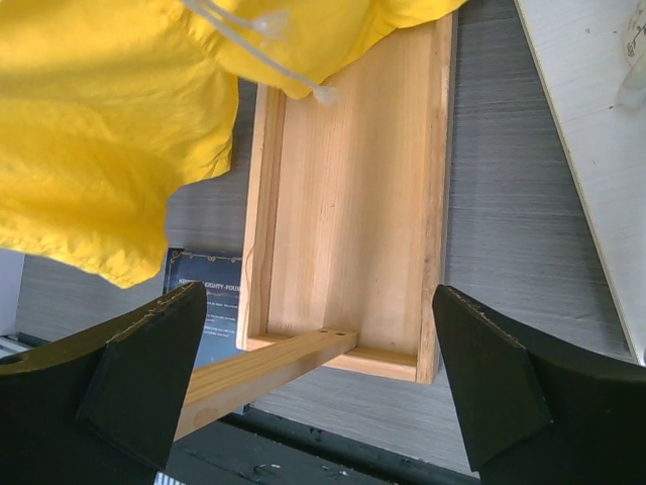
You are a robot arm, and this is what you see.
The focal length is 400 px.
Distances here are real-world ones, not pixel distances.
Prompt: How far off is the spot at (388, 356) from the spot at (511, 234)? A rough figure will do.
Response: About 0.19 metres.

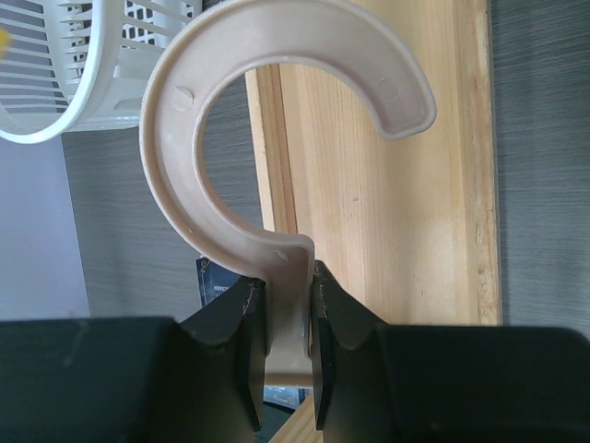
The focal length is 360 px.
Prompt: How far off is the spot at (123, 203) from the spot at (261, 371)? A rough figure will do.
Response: About 0.63 metres.

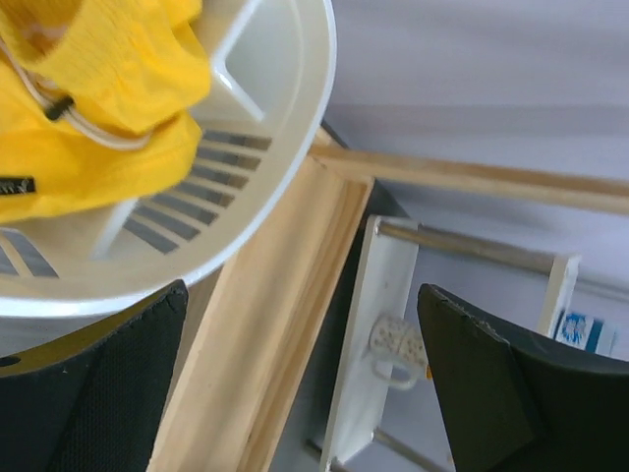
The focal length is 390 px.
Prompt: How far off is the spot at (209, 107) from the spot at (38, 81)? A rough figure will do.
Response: About 0.16 metres.

